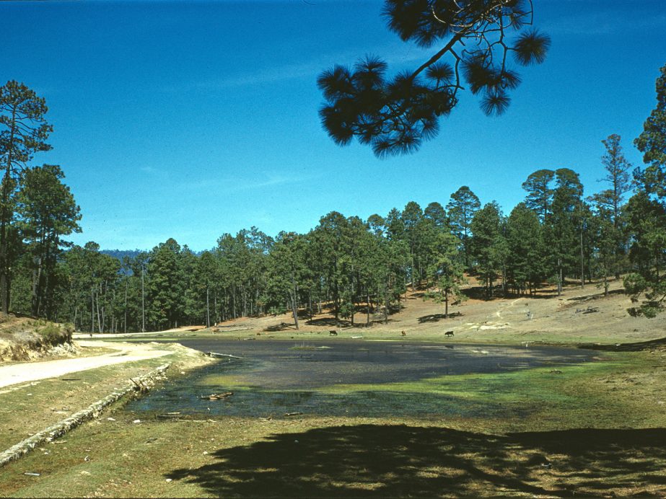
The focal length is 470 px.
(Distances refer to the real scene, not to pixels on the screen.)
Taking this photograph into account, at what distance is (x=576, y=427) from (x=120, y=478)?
1068 centimetres

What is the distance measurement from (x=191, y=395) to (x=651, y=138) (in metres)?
31.5

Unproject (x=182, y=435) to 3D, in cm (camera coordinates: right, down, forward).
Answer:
(-361, 448, 1139)

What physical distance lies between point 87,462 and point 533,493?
8.02m

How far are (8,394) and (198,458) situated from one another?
781cm

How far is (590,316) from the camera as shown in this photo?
54531 mm

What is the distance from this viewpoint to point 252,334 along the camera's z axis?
72489 millimetres

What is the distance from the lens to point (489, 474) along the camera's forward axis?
8185 mm

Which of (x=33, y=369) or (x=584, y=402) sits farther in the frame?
(x=33, y=369)

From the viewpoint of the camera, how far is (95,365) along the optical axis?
22.8 metres

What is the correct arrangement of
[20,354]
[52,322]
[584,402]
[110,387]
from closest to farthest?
1. [584,402]
2. [110,387]
3. [20,354]
4. [52,322]

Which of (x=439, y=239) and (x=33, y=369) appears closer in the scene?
(x=33, y=369)

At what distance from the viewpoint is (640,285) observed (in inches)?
1170

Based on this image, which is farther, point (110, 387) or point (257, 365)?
point (257, 365)

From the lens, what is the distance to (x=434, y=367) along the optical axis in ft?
92.5

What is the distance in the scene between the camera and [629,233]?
1270 inches

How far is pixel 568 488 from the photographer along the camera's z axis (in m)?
7.46

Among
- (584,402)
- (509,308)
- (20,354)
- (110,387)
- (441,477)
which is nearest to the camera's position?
(441,477)

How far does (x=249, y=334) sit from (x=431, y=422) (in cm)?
6240

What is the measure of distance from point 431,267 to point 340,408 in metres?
53.8

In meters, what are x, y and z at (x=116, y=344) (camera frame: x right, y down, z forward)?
(-20.02, 8.79, 44.13)

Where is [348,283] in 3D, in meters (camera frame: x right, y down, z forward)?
(2.64, 5.62, 76.96)

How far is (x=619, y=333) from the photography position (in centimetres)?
4485
